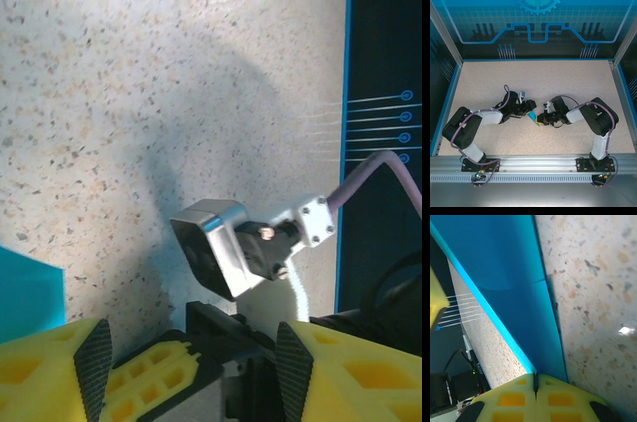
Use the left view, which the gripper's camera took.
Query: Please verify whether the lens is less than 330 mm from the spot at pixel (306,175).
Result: No
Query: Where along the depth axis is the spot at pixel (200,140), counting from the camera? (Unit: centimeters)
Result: 22.6 cm
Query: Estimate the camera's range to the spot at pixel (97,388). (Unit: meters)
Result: 0.081 m
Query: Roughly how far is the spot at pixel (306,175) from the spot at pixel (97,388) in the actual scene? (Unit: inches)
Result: 15.5 in
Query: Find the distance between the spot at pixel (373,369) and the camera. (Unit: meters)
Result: 0.070 m
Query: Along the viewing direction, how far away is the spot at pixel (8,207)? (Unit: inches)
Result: 4.7 in
